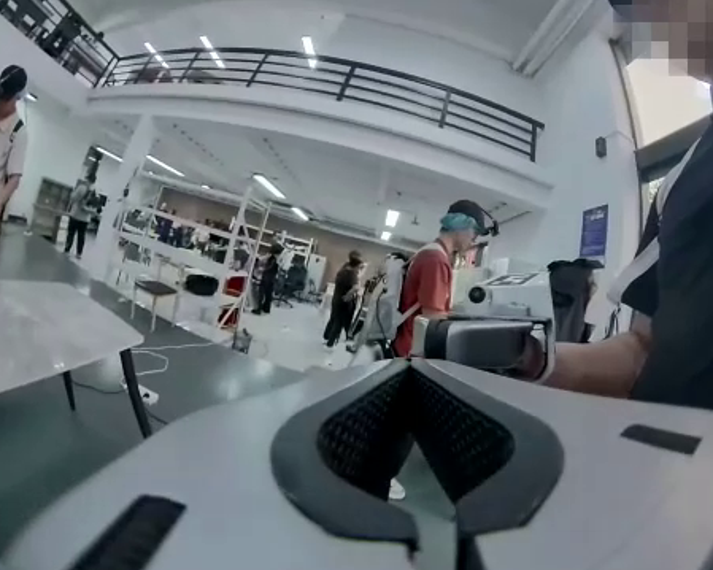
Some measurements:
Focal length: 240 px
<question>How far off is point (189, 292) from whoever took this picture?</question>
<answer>9ft</answer>
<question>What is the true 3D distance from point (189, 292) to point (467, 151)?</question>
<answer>12ft</answer>
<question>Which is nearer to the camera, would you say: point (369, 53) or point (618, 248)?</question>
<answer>Point (618, 248)</answer>
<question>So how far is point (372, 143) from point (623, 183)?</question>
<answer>8ft</answer>
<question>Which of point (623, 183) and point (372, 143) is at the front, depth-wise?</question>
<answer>Point (623, 183)</answer>
